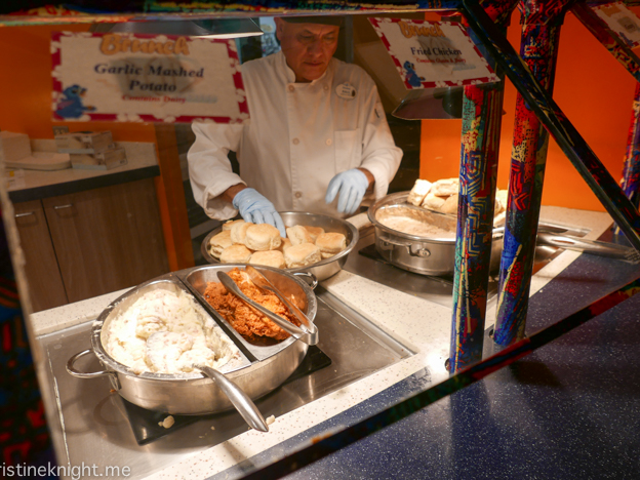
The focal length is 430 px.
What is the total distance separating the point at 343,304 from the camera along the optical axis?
110 cm

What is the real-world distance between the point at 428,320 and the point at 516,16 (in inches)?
27.9

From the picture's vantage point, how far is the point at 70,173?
44cm

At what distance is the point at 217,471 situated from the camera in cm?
65

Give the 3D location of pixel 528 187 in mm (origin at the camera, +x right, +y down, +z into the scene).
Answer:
(434, -110, 898)

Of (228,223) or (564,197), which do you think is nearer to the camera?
(228,223)

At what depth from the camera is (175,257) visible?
0.59 m

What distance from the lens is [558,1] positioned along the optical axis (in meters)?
0.79

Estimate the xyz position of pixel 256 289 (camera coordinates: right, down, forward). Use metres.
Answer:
(-0.11, 0.09, 0.76)

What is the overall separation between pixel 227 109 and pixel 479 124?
46 centimetres

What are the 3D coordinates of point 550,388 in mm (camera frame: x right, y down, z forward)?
(489, 315, 917)

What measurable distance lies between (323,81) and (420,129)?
0.23m

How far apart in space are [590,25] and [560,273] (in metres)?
0.78

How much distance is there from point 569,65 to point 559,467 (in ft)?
4.96

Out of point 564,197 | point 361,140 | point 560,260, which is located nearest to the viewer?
point 361,140

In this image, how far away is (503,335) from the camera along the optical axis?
3.36ft

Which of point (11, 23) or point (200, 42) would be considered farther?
point (200, 42)

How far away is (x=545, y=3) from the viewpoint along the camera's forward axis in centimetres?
78

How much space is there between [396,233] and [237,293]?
61cm

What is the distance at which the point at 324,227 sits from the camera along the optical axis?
89 centimetres

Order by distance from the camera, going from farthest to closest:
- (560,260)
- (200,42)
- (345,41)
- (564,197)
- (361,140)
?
(564,197) > (560,260) > (361,140) > (345,41) > (200,42)

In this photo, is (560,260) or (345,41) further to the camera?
(560,260)

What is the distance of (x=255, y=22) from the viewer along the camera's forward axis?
0.47 m
